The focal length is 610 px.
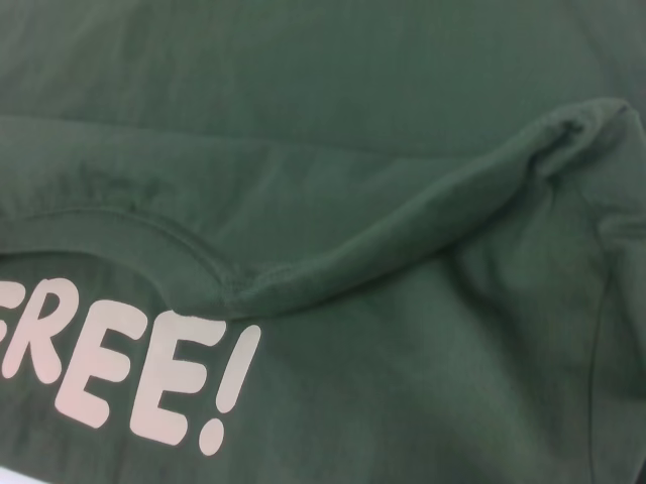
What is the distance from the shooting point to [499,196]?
0.230 m

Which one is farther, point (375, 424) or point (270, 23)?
point (270, 23)

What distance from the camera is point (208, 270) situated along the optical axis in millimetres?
270

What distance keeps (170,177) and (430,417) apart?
0.172 metres

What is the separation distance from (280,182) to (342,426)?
0.111 metres

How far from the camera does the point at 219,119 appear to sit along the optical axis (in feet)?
0.998

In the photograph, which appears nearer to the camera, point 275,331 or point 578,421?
point 578,421

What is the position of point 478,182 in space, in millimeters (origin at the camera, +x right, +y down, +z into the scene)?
(56, -23, 230)

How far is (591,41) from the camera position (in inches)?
9.83

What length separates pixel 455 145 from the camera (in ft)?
0.826

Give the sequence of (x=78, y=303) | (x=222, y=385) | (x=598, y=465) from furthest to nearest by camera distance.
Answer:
(x=78, y=303)
(x=222, y=385)
(x=598, y=465)

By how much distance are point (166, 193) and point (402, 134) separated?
11.9cm

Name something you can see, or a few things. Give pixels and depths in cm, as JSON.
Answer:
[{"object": "lettering", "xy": [145, 379], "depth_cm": 25.9}]

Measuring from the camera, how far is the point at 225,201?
282 millimetres

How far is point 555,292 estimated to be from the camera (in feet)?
0.709

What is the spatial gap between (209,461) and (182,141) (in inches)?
6.17

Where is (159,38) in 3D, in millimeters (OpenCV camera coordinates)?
(-95, -115, 346)

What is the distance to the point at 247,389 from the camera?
0.789 feet
